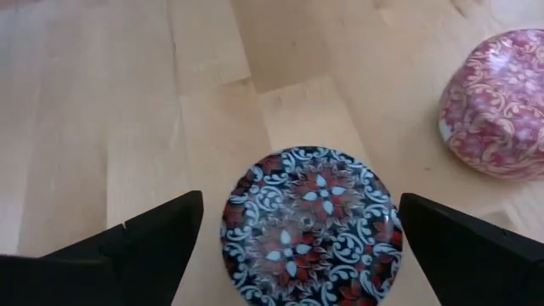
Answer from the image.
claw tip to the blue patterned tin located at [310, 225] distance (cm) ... 2.1
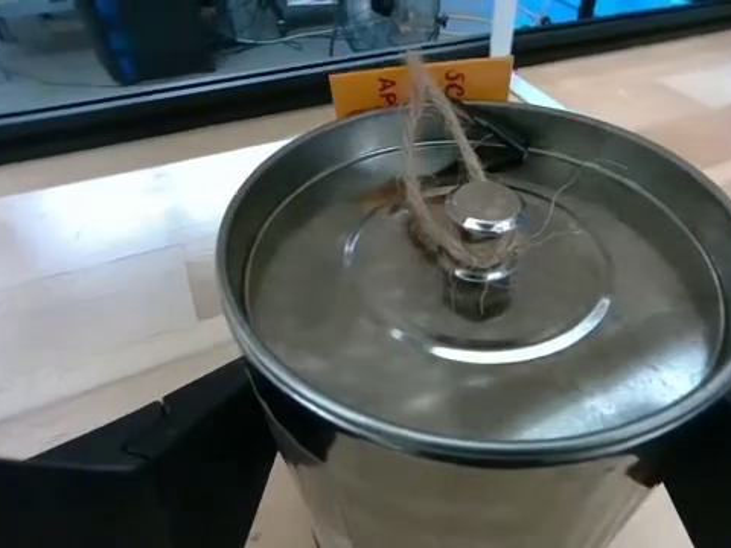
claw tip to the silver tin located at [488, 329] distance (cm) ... 2.5
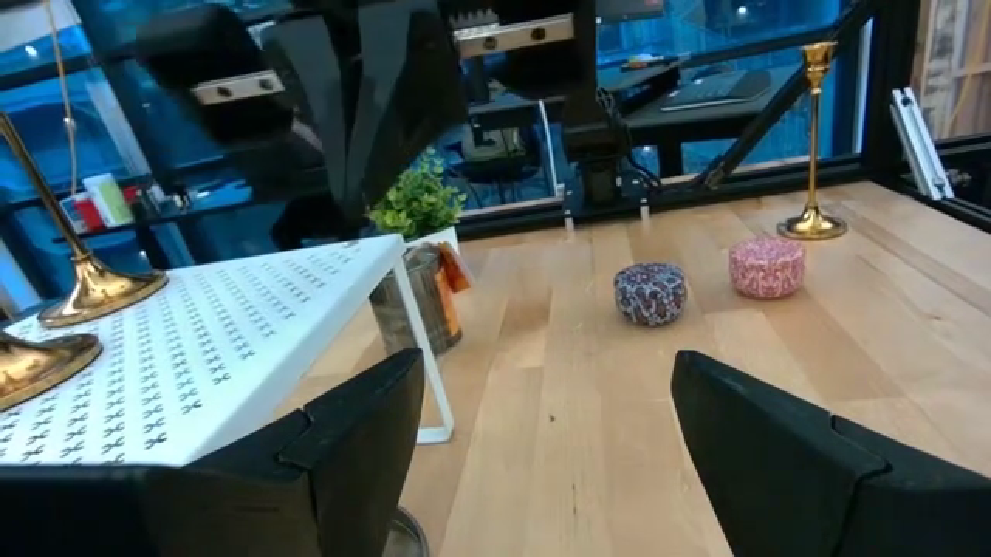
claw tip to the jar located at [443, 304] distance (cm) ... 37.4
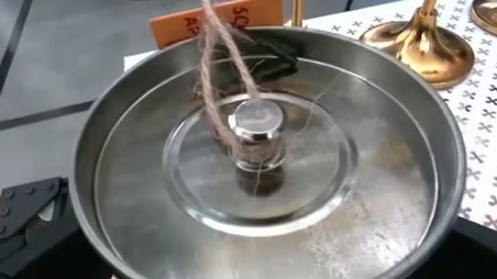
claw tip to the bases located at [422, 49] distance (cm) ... 16.0
